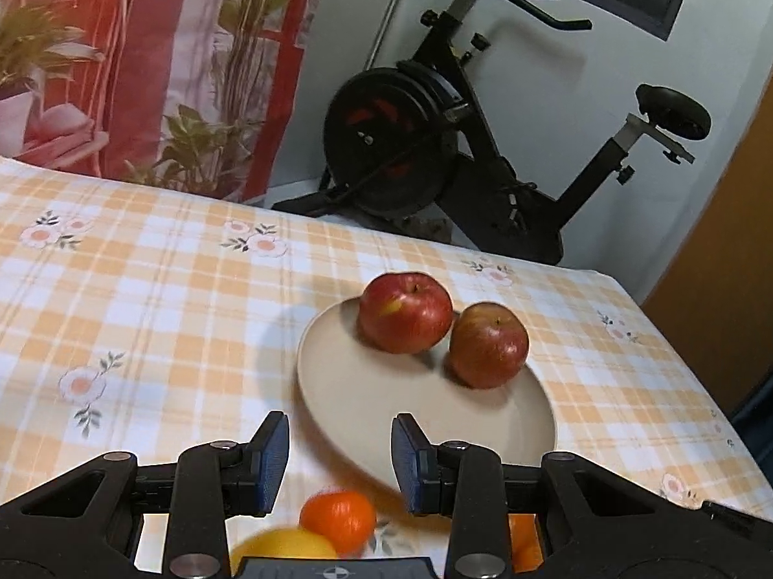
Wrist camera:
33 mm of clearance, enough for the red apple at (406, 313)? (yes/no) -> no
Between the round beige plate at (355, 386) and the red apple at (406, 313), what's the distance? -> roughly 63 mm
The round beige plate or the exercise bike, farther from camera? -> Farther: the exercise bike
